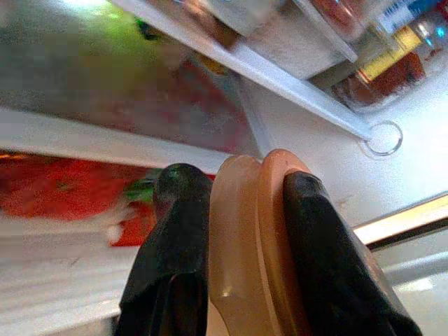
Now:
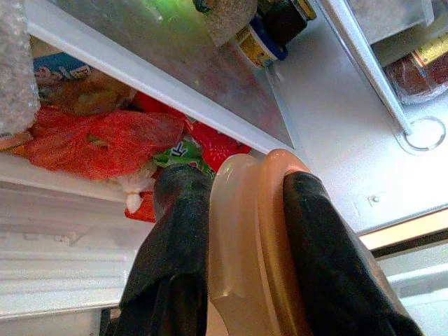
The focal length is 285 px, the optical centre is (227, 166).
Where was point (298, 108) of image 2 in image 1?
[265, 114]
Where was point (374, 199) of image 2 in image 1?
[343, 202]
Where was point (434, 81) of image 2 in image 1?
[381, 94]
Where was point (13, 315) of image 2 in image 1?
out of view
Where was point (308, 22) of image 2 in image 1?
hidden
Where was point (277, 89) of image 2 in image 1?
[244, 95]
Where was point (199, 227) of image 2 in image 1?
on the gripper
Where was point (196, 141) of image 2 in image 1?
hidden
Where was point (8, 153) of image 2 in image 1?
out of view
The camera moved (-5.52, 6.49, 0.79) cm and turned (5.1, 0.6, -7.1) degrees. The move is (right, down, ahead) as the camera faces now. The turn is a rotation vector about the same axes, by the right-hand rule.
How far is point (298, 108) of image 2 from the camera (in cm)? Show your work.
Same point in image 1: (265, 114)
Lens distortion: small
Without the rotation = (265, 114) rotated by (-5.1, -0.6, 7.1) degrees = (266, 145)
Parallax in y = 145 - 108 = 37 px
Pixels from centre = 145 - 166 = -21 px
Depth = (focal length * move down - pixels from centre * move ahead) / parallax = (285 * 6.49 - (-21) * 0.79) / 37 = (1849.65 - (-16.59)) / 37 = 1866.24 / 37 = 50.4 cm
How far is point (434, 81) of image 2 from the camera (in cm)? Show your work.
Same point in image 1: (381, 94)
Lens distortion: small
Without the rotation = (381, 94) rotated by (-5.1, -0.6, 7.1) degrees = (381, 140)
Parallax in y = 140 - 81 = 59 px
Pixels from centre = 140 - 166 = -26 px
Depth = (focal length * move down - pixels from centre * move ahead) / parallax = (285 * 6.49 - (-26) * 0.79) / 59 = (1849.65 - (-20.54)) / 59 = 1870.19 / 59 = 31.7 cm
